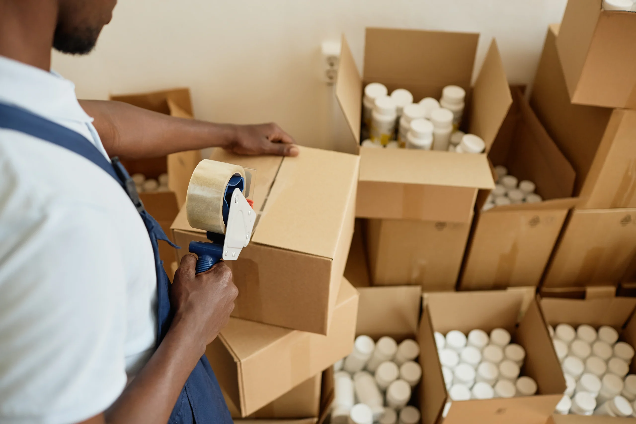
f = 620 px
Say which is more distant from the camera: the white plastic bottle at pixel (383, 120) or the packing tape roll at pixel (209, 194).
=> The white plastic bottle.
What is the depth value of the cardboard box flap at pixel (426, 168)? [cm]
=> 146.8 cm.
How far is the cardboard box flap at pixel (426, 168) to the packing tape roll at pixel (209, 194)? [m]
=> 0.672 m.
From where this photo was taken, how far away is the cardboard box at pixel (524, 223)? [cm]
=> 162.2 cm.
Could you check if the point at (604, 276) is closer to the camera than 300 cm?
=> Yep.
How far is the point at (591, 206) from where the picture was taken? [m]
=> 1.616 m.
